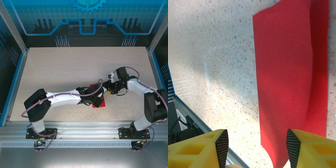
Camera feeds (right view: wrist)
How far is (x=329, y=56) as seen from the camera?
0.12m

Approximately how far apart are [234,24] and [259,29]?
0.05 metres

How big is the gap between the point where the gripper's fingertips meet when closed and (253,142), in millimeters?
172

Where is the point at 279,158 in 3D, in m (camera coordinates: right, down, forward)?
(0.041, 0.111, 0.201)

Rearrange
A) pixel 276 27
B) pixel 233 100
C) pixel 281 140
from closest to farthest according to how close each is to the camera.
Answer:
1. pixel 276 27
2. pixel 281 140
3. pixel 233 100

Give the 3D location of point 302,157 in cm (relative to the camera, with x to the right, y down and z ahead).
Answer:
(2.5, 3.7, 6.7)

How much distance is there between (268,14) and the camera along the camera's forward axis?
157 millimetres

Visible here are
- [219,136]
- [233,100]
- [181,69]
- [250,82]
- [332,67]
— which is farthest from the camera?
[181,69]

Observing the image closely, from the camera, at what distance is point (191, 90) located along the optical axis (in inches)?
17.93

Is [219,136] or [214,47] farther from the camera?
[214,47]

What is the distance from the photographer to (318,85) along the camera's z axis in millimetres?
132

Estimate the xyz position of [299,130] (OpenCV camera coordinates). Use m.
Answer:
(0.029, 0.029, 0.084)

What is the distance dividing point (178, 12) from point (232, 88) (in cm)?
27.9

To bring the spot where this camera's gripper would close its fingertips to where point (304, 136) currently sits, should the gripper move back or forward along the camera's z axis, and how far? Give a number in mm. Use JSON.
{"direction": "back", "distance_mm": 17}

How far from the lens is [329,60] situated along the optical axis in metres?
0.12

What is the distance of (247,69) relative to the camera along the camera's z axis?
0.21 m

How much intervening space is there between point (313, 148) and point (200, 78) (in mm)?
346

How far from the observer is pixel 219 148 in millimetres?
80

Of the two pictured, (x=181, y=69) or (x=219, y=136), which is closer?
(x=219, y=136)

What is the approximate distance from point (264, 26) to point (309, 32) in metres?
0.06

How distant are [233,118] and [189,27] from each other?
24.5cm

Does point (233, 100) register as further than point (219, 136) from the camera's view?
Yes

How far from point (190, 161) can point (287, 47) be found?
0.434ft

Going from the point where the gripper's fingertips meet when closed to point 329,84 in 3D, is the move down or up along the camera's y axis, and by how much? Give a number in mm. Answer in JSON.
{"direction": "up", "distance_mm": 35}

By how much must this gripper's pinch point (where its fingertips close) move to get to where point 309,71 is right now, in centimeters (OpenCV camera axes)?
(5.3, -4.8, 4.2)

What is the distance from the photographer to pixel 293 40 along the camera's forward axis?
5.52 inches

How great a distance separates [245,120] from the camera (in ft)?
0.82
